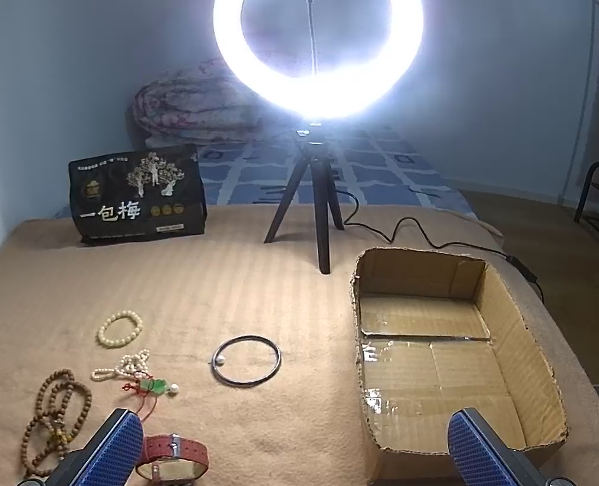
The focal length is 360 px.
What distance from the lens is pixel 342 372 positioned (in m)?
0.335

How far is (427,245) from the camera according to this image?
563 millimetres

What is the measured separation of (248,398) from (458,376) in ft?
0.681

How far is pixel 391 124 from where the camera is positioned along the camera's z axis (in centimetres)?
167.2

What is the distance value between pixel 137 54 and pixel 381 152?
3.221 ft

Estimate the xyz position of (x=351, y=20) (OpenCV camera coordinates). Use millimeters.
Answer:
(63, -280, 387)

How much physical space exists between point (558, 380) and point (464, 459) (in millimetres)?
351

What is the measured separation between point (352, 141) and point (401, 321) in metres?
0.968

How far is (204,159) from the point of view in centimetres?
102.5

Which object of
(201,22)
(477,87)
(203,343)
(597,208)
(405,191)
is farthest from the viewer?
(597,208)

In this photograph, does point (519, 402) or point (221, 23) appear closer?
point (519, 402)

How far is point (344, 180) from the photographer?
0.864 metres

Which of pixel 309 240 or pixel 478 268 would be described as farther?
pixel 309 240

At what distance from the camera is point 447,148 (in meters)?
1.709

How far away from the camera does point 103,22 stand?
894mm

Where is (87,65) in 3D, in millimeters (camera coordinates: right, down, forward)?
(-618, -565, 860)

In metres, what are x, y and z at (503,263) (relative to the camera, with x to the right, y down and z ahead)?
(0.337, 0.021, 0.533)

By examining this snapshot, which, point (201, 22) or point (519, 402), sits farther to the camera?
point (201, 22)

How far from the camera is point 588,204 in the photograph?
167.5 cm

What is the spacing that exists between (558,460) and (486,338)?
0.165 metres

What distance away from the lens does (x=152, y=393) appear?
1.003 feet

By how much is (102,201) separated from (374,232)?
1.504 feet

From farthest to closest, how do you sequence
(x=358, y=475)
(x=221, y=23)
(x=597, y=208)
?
1. (x=597, y=208)
2. (x=221, y=23)
3. (x=358, y=475)
